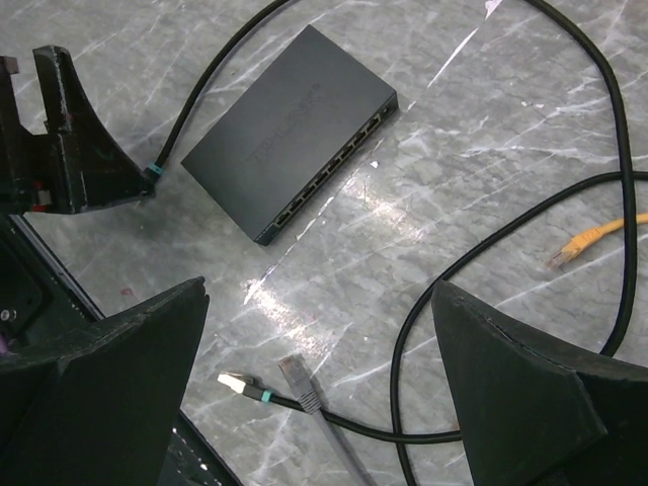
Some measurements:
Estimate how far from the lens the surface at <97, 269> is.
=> 367 mm
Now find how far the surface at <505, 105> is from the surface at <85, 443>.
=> 323 mm
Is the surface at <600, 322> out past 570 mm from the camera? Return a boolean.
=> False
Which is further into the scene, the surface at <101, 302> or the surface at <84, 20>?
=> The surface at <84, 20>
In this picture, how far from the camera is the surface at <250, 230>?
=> 308 mm
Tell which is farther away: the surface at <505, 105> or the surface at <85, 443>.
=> The surface at <505, 105>
